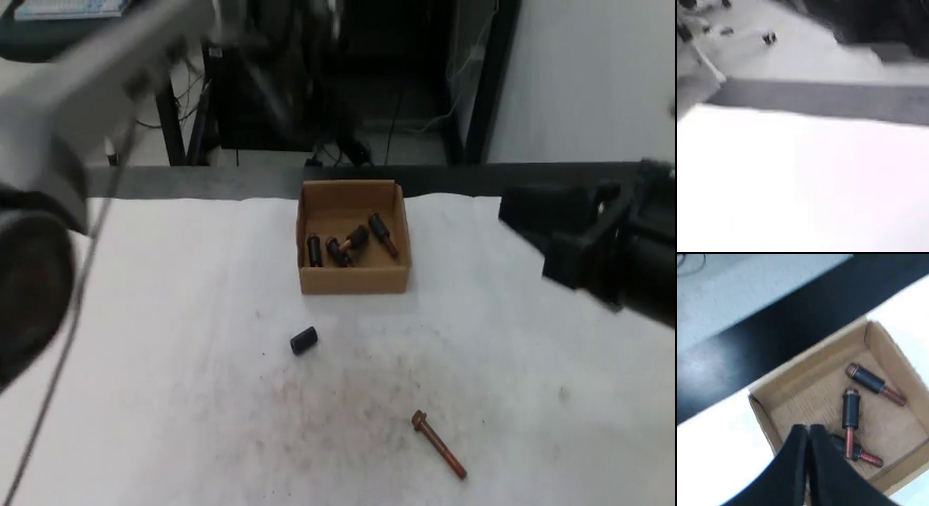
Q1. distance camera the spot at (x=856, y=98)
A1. 29.6 in

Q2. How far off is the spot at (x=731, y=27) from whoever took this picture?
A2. 128.2 in

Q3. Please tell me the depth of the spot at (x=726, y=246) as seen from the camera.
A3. 24.5 in

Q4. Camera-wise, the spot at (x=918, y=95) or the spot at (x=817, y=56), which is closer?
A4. the spot at (x=918, y=95)

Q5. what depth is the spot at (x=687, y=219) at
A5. 27.2 in

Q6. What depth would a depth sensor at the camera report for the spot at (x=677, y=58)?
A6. 116.8 in

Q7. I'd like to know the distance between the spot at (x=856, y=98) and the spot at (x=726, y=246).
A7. 9.6 in

